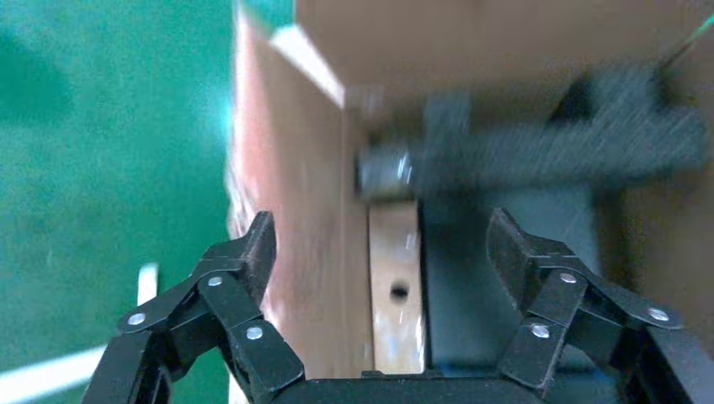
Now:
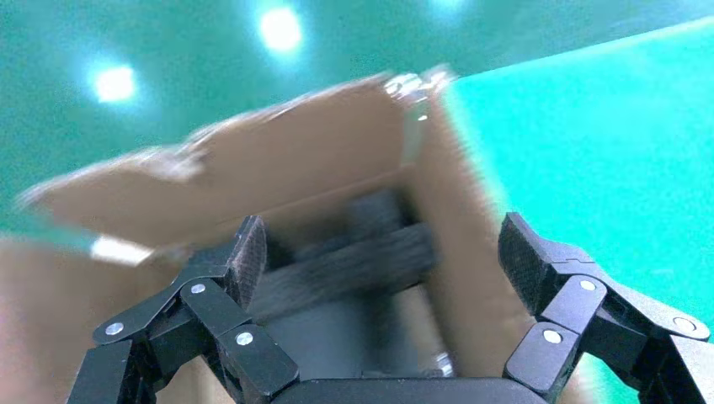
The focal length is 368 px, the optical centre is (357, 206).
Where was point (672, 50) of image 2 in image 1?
out of view
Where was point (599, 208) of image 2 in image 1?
out of view
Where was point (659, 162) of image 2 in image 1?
out of view
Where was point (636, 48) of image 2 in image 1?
out of view
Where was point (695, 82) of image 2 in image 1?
out of view
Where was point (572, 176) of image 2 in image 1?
out of view
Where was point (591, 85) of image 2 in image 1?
out of view
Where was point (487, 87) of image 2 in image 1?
out of view
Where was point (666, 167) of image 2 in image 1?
out of view
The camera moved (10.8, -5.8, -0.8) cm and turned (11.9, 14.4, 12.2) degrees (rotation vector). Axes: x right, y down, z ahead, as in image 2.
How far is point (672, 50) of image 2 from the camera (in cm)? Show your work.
In image 1: out of view, so can't triangulate
Depth ≈ 39.1 cm
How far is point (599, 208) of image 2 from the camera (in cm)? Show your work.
In image 1: out of view, so can't triangulate
Depth ≈ 36.6 cm
